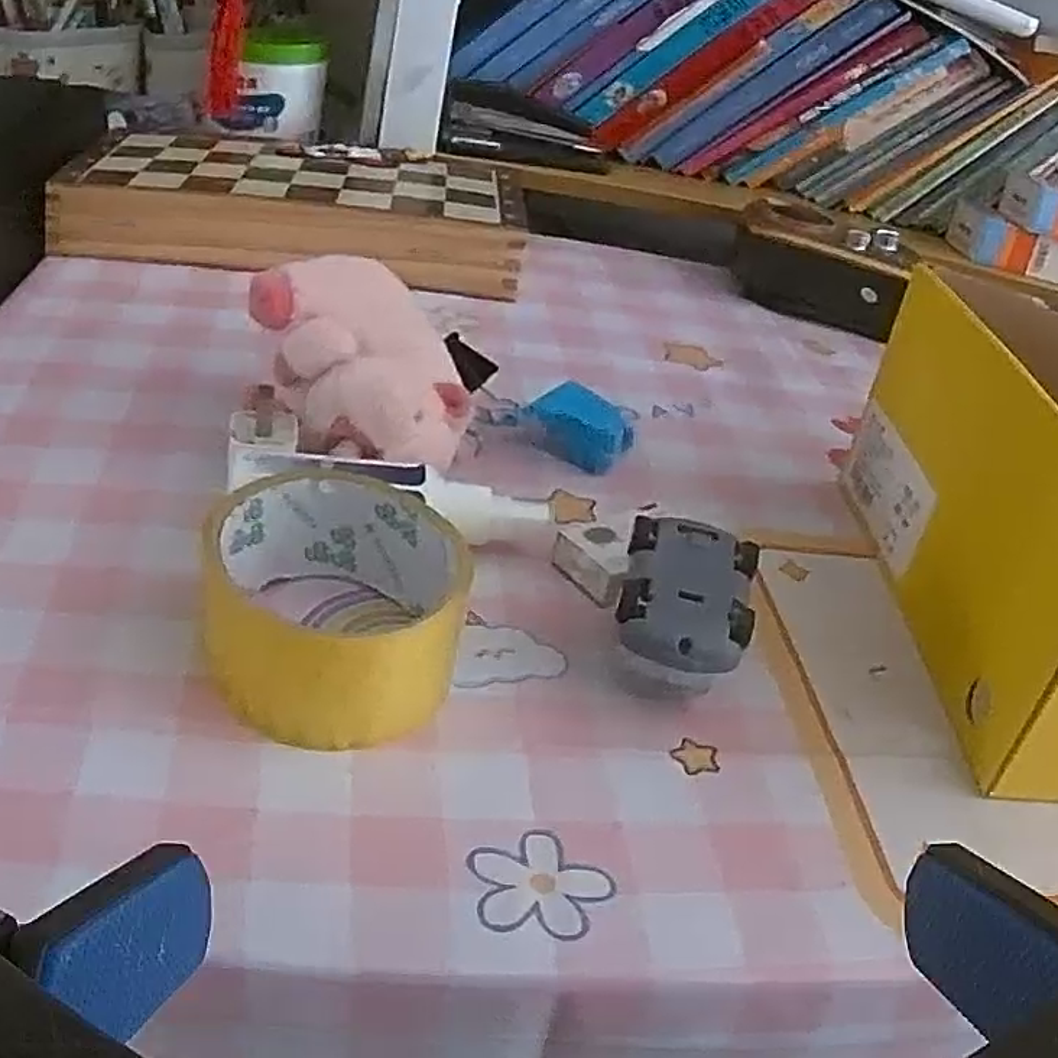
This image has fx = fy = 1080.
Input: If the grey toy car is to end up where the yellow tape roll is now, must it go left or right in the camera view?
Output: left
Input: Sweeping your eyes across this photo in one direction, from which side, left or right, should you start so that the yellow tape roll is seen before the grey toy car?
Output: left
